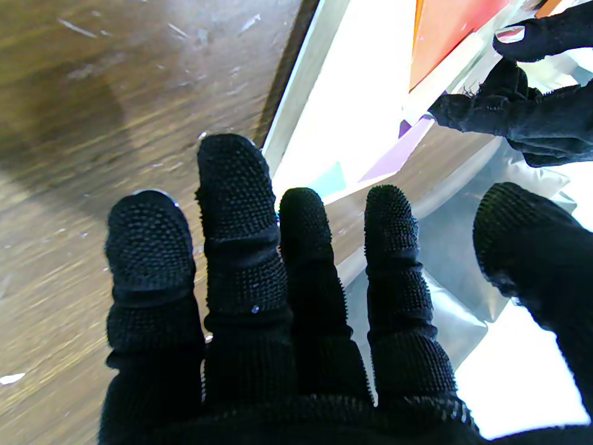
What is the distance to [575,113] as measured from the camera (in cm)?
16.4

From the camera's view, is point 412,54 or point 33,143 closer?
point 33,143

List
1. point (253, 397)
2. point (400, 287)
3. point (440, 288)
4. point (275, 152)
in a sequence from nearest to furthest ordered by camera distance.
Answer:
point (253, 397) < point (400, 287) < point (275, 152) < point (440, 288)

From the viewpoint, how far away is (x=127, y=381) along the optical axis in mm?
76

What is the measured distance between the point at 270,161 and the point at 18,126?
0.088 meters

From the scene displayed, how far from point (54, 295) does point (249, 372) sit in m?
0.093

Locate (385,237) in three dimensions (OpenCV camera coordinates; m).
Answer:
(0.030, 0.005, 0.113)

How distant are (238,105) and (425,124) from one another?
175 millimetres

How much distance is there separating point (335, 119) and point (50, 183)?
0.353ft

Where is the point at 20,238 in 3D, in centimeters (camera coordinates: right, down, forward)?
(-7.7, 0.4, 9.5)

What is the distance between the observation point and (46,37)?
6.6cm

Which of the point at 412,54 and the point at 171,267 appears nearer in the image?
the point at 171,267

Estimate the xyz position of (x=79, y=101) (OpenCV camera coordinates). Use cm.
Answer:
(-5.0, -2.8, 7.9)

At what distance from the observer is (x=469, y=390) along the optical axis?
484 mm

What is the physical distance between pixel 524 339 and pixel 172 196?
60.7 centimetres

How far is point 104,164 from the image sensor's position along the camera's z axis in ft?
0.315

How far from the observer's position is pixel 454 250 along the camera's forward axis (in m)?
0.556

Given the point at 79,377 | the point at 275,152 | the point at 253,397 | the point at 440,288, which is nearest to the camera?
the point at 253,397

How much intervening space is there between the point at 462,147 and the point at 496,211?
1.560 feet

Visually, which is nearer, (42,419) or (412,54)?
(412,54)

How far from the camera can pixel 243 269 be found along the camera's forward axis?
73 millimetres

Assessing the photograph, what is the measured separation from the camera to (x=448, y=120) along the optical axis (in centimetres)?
21.7

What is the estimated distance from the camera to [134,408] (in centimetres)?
7.3
